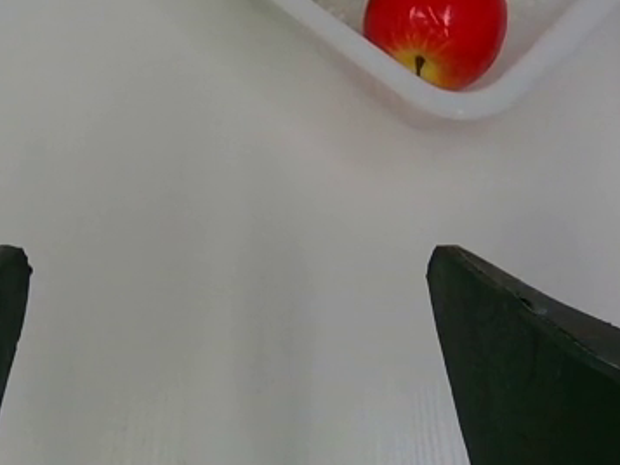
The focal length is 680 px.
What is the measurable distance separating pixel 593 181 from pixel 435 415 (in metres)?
0.171

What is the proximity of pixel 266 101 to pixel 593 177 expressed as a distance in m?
0.205

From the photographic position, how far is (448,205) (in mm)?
419

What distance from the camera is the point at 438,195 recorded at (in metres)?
0.421

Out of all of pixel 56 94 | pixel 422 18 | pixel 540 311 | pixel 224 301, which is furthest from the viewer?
pixel 56 94

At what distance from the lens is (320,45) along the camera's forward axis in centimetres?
44.9

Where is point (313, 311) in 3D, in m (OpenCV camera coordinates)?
(0.001, 0.044, 0.397)

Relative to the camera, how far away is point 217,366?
15.21 inches

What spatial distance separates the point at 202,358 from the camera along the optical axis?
1.271 feet

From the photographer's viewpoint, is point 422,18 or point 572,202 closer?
point 422,18

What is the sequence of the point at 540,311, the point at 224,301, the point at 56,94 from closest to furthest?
the point at 540,311
the point at 224,301
the point at 56,94

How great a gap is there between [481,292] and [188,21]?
1.257ft

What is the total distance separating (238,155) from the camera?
1.397 feet

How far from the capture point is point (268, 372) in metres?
0.386

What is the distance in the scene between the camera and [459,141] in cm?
43.2

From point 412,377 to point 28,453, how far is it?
0.702 feet

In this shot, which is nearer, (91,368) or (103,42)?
(91,368)

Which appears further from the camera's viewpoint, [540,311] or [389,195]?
[389,195]

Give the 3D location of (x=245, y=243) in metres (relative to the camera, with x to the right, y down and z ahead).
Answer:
(-0.039, 0.006, 0.408)

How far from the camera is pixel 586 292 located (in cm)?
40.5

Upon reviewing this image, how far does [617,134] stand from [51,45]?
1.231 feet

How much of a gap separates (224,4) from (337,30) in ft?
0.516

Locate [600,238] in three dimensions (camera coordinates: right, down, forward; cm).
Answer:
(16.8, 0.3, 41.5)
